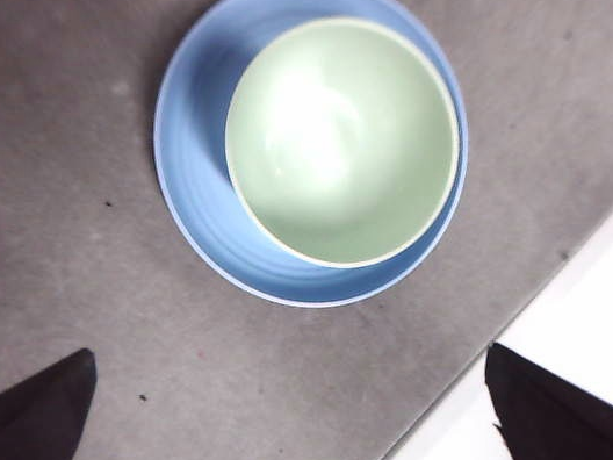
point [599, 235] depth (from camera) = 41.3 centimetres.
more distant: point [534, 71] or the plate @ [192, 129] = Point [534, 71].
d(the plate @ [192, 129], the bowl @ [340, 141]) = 9.7 centimetres.
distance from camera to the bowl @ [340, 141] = 35.1 centimetres.
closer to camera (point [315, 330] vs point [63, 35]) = Point [63, 35].
